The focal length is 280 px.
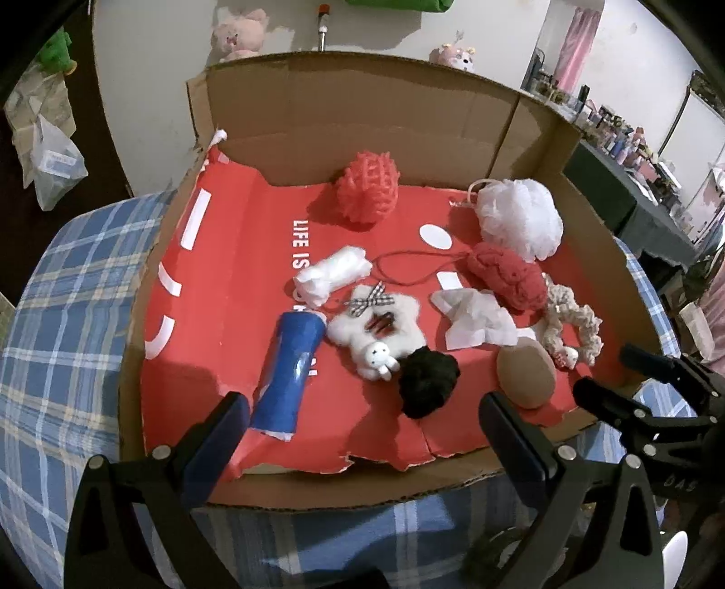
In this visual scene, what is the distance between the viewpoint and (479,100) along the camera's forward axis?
18.3cm

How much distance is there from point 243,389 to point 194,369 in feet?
0.10

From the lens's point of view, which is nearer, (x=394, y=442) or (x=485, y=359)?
(x=394, y=442)

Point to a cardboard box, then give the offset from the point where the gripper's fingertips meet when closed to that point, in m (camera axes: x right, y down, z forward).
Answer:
(344, 132), offset (-0.017, -0.197, 0.078)

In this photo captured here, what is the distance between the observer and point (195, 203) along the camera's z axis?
16.4 centimetres

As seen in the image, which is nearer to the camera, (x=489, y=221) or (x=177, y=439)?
(x=177, y=439)

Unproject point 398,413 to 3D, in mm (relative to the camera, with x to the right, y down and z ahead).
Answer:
(21, 58, 155)

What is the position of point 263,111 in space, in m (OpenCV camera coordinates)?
(-0.083, -0.169, 0.175)

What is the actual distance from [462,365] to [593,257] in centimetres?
18.6

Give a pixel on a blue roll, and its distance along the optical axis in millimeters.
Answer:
[290, 371], 146 millimeters

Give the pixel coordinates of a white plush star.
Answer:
(375, 326)

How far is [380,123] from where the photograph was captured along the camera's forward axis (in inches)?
8.05

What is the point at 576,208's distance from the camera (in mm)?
210

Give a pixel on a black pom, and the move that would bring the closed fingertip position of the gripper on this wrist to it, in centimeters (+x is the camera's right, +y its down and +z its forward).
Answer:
(428,380), offset (3.2, -0.2, 0.0)

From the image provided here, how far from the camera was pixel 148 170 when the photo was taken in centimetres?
86.8

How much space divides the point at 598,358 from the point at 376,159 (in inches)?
10.31

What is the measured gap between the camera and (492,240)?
22.8 centimetres

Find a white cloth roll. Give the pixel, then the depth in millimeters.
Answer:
[333, 274], 177 millimeters

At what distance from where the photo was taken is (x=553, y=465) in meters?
0.06

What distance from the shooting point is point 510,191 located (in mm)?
198

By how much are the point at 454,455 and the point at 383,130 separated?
0.26 metres
